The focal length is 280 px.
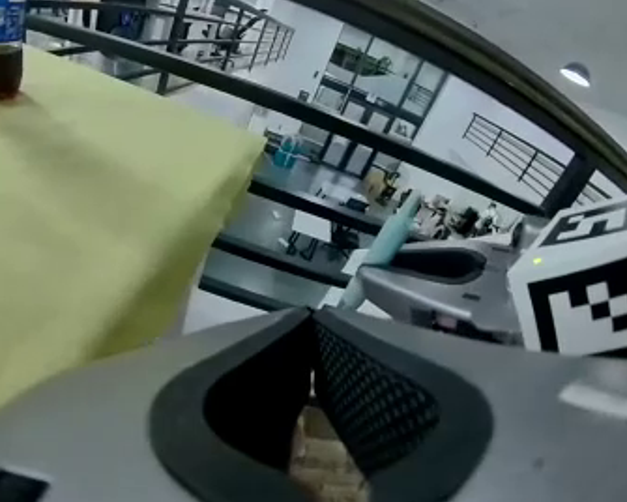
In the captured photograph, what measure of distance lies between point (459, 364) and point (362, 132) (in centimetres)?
44.6

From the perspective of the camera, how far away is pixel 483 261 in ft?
0.632

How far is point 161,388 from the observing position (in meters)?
0.067

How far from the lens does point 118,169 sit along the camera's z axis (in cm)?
18.9

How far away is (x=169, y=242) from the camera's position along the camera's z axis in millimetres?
169

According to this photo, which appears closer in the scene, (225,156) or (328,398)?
(328,398)

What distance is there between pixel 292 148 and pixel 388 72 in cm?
290.1

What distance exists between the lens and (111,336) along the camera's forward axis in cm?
11.8

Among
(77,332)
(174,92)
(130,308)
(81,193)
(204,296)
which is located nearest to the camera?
(77,332)

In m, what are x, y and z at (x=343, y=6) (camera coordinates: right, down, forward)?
(0.048, -0.346, 0.305)

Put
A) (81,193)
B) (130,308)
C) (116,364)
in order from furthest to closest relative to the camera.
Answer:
(81,193) > (130,308) > (116,364)

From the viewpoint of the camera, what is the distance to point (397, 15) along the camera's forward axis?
1.002ft

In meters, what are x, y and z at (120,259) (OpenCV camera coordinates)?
(-0.108, 0.010, 0.144)

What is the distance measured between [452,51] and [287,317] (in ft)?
1.503

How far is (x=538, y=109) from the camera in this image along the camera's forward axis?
1.280 ft

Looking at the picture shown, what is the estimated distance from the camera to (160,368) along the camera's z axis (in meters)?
0.075

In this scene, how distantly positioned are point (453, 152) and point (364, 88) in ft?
9.340

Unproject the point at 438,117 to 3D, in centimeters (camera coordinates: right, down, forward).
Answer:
(306.1, -304.5, 588.9)

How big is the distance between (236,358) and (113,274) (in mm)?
102

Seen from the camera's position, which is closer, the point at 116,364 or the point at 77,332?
the point at 116,364

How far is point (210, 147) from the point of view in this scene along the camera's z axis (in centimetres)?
27.3

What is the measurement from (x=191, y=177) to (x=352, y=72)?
6.618 meters
